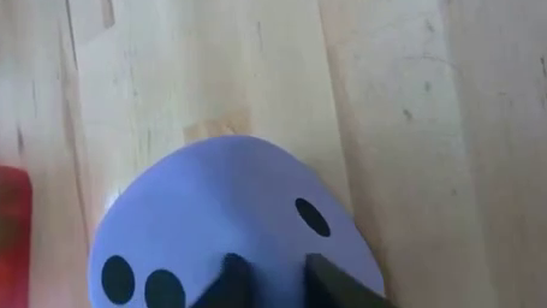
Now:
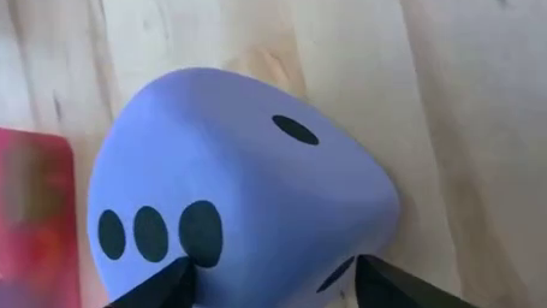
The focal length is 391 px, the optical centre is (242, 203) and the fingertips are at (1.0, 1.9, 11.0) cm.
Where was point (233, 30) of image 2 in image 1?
[196, 101]
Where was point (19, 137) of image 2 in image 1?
out of view
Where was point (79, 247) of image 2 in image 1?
[31, 280]
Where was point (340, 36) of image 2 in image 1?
[286, 122]
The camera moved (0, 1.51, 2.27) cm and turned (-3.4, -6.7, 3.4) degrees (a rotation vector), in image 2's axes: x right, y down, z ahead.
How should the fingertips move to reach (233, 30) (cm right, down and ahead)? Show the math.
Match in image 1: (196, 101)
Lens distortion: small
Corrected for the turn = (196, 101) rotated by (3.4, 6.7, -3.4) degrees = (235, 78)
Parallax in y = 78 - 30 = 48 px
Pixels from centre = 78 - 203 = -125 px
Depth = (focal length * move down - pixels from centre * move ahead) / parallax = (391 * 1.51 - (-125) * 2.27) / 48 = (590.41 - (-283.75)) / 48 = 874.16 / 48 = 18.2 cm
Right of the camera = (x - centre x) * depth / focal length = (233 - 242) * 18.2 / 391 = -0.4 cm
Down from the camera = (y - centre y) * depth / focal length = (30 - 203) * 18.2 / 391 = -8.1 cm
From the fingertips = (right, down, depth) - fingertips = (-0.4, -8.1, 18.2) - (1.0, 1.9, 11.0) = (-1.4, -10.0, 7.2) cm
Is that point where the fingertips would close? no
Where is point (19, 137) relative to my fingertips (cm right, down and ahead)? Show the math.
Match in image 1: out of view, so can't triangulate
Depth by eye ~ 27.2 cm
Right of the camera ~ -15.7 cm
Down from the camera ~ -4.6 cm
From the fingertips = (right, down, depth) - fingertips = (-15.7, -4.6, 27.2) - (1.0, 1.9, 11.0) = (-16.7, -6.5, 16.2) cm
Is that point where the fingertips would close? no
